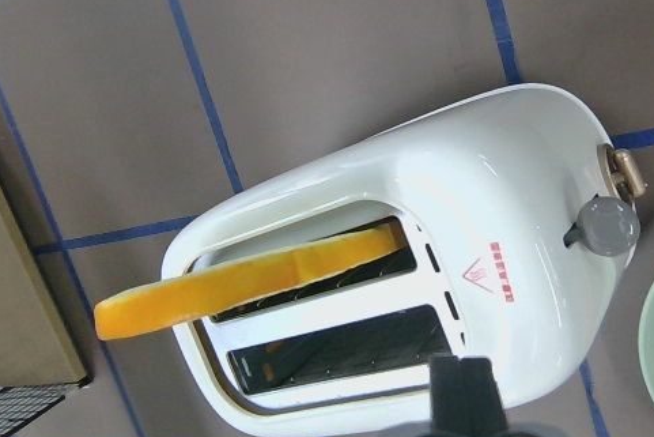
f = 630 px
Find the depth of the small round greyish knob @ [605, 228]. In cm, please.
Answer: About 25.0 cm.
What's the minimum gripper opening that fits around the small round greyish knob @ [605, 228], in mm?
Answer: About 24 mm.
